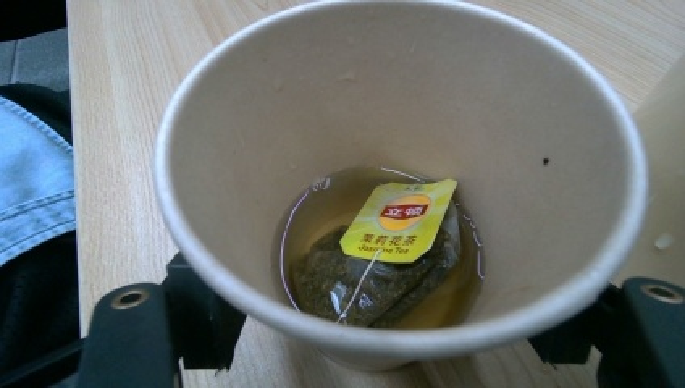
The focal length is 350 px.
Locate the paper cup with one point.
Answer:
(404, 97)

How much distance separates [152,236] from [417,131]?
111mm

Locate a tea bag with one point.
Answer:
(375, 283)

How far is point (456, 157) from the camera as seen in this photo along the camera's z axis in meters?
0.101

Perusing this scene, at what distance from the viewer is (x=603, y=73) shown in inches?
7.23

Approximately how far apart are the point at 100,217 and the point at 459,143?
5.72 inches

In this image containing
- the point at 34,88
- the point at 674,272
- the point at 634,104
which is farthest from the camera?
the point at 34,88

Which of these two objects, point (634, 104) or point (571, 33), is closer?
point (634, 104)

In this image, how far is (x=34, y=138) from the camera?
0.228 metres

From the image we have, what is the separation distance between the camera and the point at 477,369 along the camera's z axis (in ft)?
0.355

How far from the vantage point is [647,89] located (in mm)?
175

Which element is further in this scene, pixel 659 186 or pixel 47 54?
pixel 47 54

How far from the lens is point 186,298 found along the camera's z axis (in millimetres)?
69

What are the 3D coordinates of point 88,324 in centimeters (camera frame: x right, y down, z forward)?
(-7.6, 3.9, 10.5)

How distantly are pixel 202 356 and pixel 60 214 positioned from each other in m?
0.180

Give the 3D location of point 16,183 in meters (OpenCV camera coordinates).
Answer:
(-0.184, -0.006, 0.198)

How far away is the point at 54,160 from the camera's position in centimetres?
22.1

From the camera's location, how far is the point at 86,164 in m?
0.165

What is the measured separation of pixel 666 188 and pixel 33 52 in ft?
6.451
